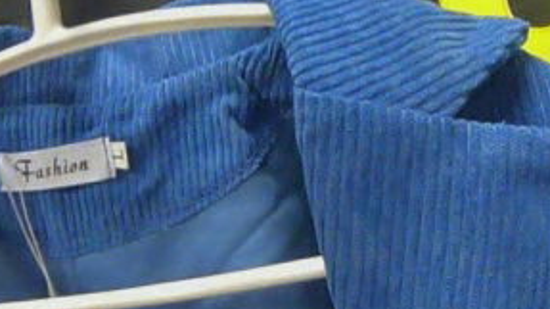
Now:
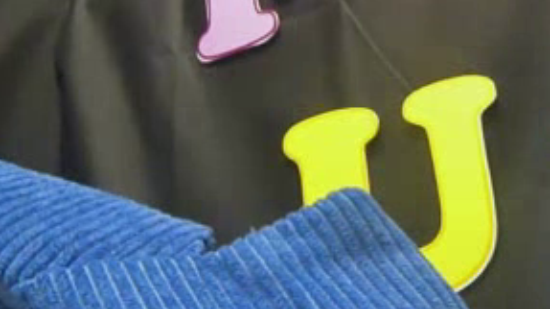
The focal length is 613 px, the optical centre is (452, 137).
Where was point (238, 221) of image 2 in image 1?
hidden
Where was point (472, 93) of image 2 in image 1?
out of view
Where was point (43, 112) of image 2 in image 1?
out of view
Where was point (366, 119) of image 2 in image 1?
out of view
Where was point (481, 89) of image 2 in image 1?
out of view
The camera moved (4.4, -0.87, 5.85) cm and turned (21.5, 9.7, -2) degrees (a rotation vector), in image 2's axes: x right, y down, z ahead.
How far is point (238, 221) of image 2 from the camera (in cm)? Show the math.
In image 1: hidden, so can't triangulate
Depth ≈ 88.1 cm
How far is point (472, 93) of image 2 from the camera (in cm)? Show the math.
In image 1: out of view, so can't triangulate
Depth ≈ 79.2 cm
